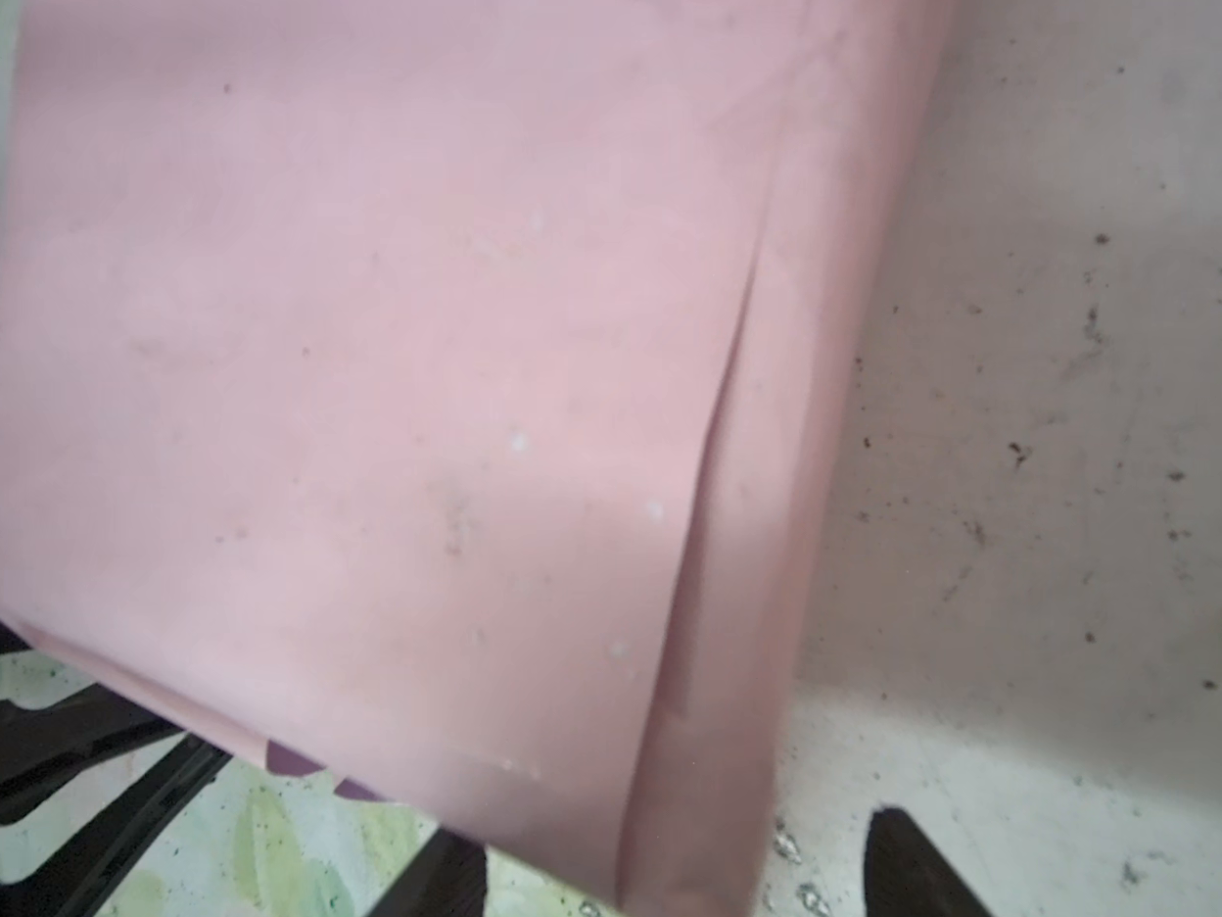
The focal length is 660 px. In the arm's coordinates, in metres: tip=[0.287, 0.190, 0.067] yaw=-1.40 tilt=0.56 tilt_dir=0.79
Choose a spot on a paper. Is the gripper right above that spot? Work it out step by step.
Paper: at (405, 308)
Where the gripper would land: (756, 708)
Error right in the image ≈ -0.031 m
Error up in the image ≈ 0.070 m
Image right, in the arm's axes = (cos(yaw), sin(yaw)) = (cos(-1.40), sin(-1.40)) = (0.170, -0.985)
Image up, in the arm's axes = (-sin(yaw), cos(yaw)) = (0.985, 0.170)
Move = error right * image right + error up * image up = -0.031 * (0.170, -0.985) + 0.070 * (0.985, 0.170) = (0.064, 0.042) m
New position = tip + move = (0.287, 0.190) + (0.064, 0.042) = (0.351, 0.232) m
Distance to move = sqrt(0.064^2 + 0.042^2) = 0.077 m
Lined up (within 0.02 m)? 0.077 >= 0.02, so no
